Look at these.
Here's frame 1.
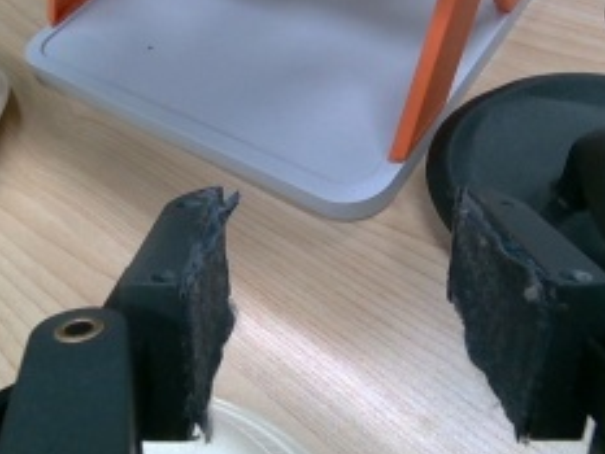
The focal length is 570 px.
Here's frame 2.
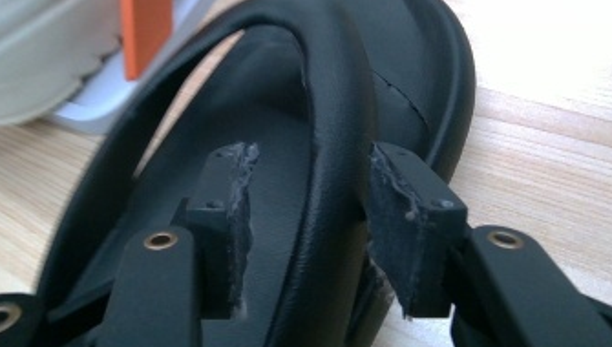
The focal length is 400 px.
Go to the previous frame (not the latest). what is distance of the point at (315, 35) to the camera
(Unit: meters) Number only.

0.29

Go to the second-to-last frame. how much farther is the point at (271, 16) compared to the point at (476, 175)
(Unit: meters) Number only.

0.09

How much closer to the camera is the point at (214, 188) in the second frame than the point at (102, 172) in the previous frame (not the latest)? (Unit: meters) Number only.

0.20

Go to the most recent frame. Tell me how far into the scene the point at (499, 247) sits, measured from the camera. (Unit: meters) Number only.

0.07

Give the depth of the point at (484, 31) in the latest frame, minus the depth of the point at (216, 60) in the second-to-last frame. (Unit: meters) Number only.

-0.10

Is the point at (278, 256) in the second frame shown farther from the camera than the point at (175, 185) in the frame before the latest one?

no

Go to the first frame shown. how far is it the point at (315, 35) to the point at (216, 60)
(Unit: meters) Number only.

0.05

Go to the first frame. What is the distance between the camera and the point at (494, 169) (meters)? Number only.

0.21

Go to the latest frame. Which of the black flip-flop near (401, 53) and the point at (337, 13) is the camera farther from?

black flip-flop near (401, 53)

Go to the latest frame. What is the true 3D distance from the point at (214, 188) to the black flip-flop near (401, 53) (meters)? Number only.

0.13

